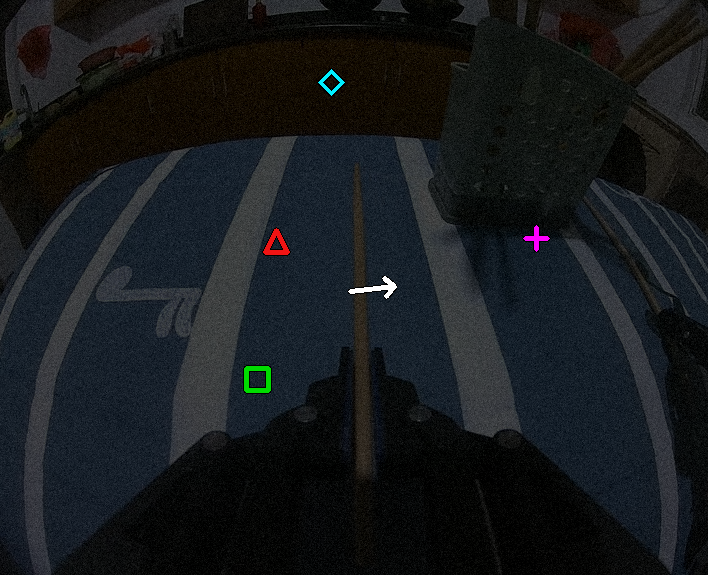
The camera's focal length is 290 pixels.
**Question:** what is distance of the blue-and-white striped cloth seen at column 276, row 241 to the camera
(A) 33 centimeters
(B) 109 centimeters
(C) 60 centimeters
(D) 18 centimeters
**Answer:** (D)

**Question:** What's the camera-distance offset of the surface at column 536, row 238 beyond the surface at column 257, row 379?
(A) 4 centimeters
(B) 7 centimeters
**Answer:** (B)

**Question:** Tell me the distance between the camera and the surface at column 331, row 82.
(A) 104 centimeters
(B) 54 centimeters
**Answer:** (A)

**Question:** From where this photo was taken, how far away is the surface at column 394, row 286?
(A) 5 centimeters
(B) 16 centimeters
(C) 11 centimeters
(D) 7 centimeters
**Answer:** (B)

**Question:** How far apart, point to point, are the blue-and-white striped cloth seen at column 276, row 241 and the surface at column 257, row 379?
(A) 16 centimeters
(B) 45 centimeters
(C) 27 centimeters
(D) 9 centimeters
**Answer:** (D)

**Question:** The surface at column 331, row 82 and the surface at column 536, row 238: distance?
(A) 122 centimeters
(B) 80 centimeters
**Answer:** (A)

